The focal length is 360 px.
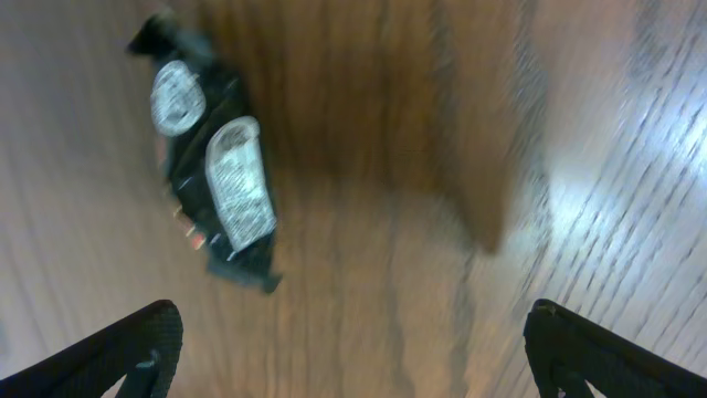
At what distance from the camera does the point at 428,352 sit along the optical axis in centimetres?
13.6

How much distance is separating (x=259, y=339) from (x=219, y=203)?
0.080 meters

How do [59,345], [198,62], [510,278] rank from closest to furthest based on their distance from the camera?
1. [198,62]
2. [510,278]
3. [59,345]

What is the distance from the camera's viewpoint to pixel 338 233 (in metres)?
0.119

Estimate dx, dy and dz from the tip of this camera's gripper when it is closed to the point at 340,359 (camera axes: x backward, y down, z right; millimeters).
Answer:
(-54, 32, -4)

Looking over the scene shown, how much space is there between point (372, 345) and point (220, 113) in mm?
103

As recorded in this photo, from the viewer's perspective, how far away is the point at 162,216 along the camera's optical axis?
13.1cm

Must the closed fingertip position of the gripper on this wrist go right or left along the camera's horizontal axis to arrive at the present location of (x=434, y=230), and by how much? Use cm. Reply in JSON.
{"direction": "right", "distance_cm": 2.6}

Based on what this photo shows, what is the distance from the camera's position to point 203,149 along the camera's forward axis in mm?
90

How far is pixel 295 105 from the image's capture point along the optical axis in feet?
0.331

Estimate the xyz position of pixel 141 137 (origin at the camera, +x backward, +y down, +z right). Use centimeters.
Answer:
(-11.7, -2.0, -6.8)

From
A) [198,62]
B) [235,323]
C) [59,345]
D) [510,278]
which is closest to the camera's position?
[198,62]

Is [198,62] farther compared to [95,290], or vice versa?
[95,290]

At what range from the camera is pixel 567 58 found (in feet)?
0.269

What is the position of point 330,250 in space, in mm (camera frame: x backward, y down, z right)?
(-123, 18, -7)

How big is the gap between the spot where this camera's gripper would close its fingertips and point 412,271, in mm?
34

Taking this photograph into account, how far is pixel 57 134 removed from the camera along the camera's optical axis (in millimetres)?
124

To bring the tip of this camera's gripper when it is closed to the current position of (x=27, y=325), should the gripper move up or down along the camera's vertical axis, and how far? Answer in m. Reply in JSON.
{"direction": "down", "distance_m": 0.033}

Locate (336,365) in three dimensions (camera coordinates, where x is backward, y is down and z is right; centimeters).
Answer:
(-15.1, 7.1, -0.6)

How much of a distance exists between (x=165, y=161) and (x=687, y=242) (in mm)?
140

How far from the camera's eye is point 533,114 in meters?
0.089

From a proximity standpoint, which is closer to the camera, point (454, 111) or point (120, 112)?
point (454, 111)

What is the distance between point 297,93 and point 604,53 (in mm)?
75

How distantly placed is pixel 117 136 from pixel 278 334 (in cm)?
9.6

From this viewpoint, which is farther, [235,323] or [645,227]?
[235,323]

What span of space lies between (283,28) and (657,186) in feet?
0.343

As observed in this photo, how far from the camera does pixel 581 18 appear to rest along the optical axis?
0.078 meters
